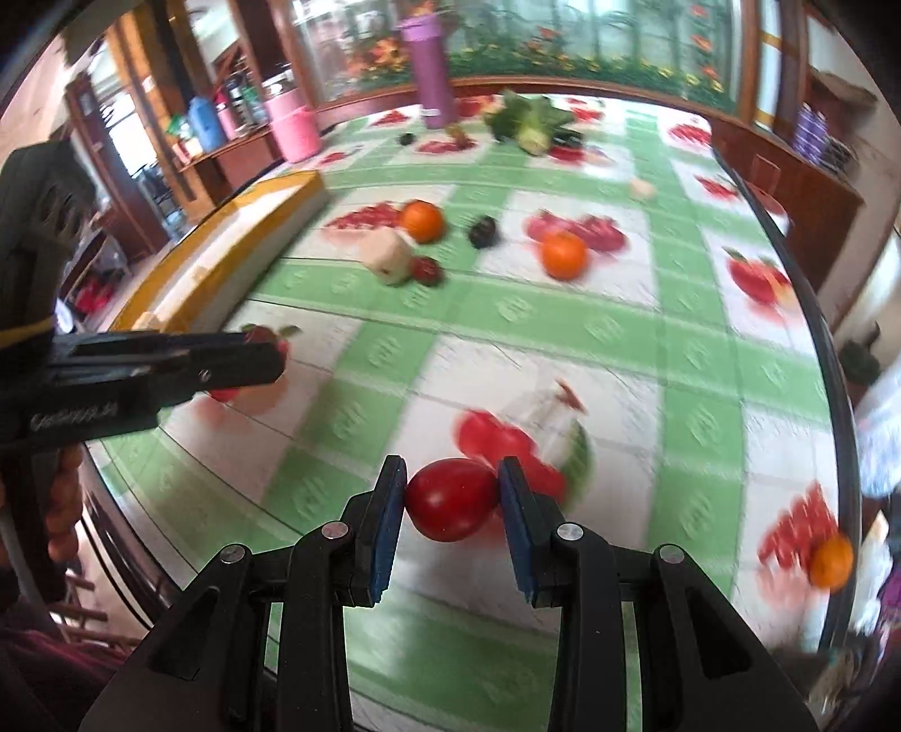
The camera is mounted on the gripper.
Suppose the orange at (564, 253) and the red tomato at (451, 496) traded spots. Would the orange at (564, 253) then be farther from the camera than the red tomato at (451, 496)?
no

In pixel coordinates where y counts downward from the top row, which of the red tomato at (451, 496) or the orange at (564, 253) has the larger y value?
the red tomato

